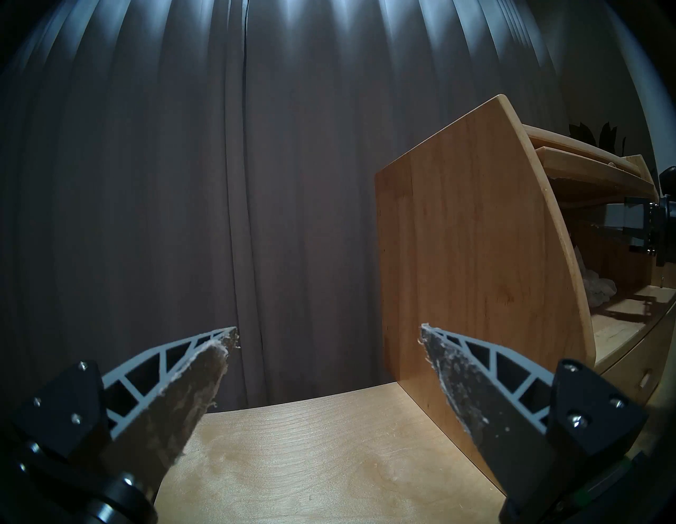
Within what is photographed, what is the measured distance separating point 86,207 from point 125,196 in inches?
6.47

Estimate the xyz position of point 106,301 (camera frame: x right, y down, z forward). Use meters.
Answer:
(-0.819, 0.146, 0.804)

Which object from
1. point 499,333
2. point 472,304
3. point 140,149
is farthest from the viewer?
point 140,149

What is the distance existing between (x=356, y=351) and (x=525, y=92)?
5.267ft

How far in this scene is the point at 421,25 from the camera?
105.6 cm

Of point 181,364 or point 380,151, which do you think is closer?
point 181,364

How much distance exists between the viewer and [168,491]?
0.223 meters

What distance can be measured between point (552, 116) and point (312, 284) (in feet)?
5.446

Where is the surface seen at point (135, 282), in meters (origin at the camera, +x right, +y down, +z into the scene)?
(-0.701, 0.077, 0.829)

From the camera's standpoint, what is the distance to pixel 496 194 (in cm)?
21.8

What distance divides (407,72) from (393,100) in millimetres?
184

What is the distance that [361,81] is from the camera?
40.03 inches

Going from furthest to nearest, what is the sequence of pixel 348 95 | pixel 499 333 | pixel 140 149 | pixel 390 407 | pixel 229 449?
pixel 348 95 → pixel 140 149 → pixel 390 407 → pixel 229 449 → pixel 499 333

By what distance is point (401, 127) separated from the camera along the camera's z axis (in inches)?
41.48

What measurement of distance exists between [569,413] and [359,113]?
1175 mm

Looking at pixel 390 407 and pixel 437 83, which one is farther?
pixel 437 83

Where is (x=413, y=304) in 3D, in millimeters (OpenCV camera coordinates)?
(119, 66, 381)

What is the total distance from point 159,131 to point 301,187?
21.80 inches

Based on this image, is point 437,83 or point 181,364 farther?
point 437,83

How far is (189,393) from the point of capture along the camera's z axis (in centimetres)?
7.3

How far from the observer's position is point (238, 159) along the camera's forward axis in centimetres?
88.4

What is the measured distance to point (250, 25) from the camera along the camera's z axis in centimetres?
88.8

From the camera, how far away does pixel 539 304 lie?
0.605 ft
